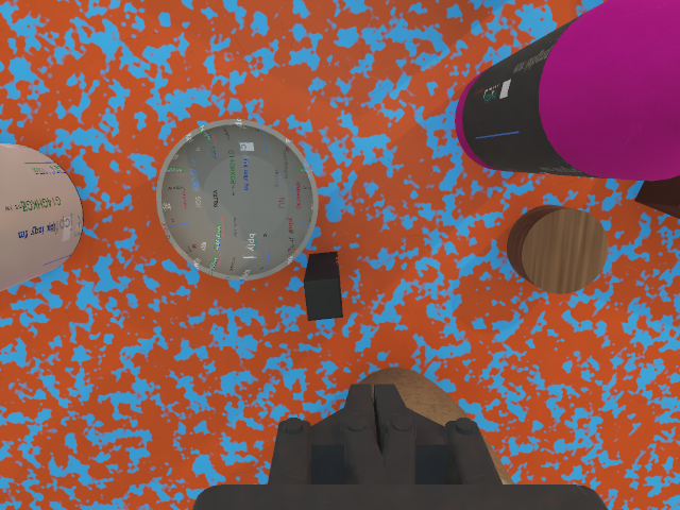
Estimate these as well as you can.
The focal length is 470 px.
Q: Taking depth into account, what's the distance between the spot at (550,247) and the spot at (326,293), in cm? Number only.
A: 12.8
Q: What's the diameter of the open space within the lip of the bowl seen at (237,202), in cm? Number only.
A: 7.7
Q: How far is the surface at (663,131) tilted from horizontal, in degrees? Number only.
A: 66
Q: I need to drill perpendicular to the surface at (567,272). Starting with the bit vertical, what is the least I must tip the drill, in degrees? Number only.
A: 0
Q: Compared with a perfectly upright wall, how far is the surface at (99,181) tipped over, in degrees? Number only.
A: 90
